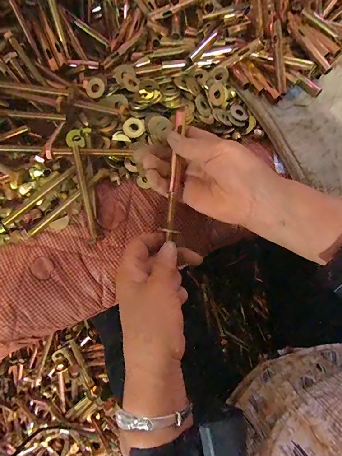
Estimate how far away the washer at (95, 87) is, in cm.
35.0
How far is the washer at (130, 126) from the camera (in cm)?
32.8
